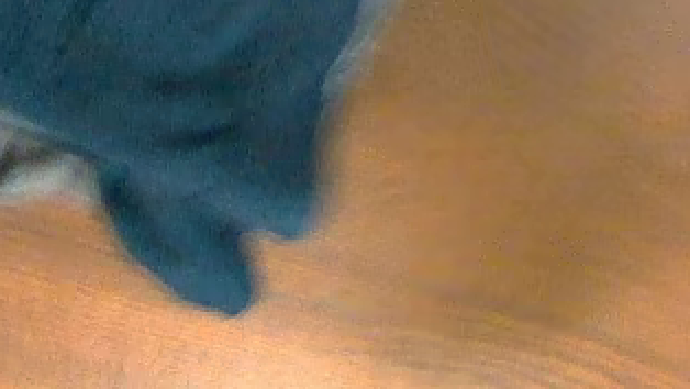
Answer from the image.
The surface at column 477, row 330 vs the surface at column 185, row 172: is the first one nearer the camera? No
